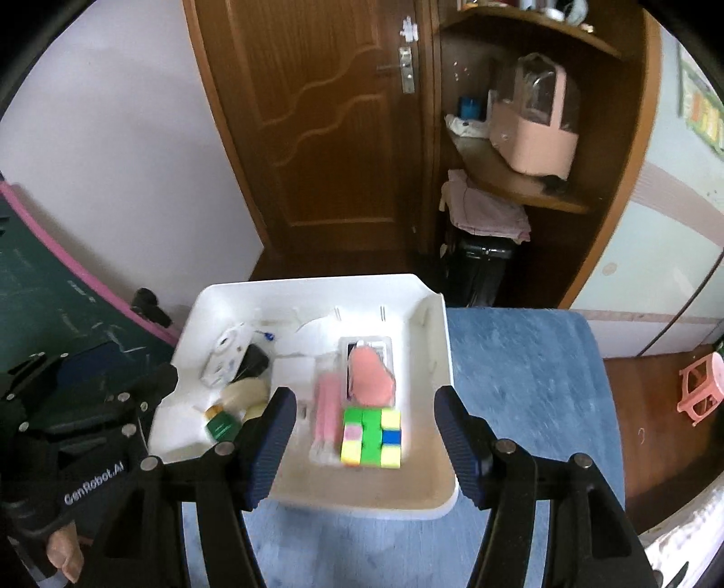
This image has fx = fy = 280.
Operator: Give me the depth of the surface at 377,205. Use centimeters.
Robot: Roughly 118.7 centimeters.
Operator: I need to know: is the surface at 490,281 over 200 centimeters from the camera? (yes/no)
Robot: No.
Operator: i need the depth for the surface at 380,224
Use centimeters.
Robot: The surface at 380,224 sits about 127.5 centimeters away.
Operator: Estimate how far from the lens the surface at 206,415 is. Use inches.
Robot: It's roughly 11.2 inches from the lens.
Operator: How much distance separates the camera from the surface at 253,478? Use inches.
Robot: Its depth is about 2.6 inches.
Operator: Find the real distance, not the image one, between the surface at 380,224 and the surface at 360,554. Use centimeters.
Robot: approx 127.0 centimeters
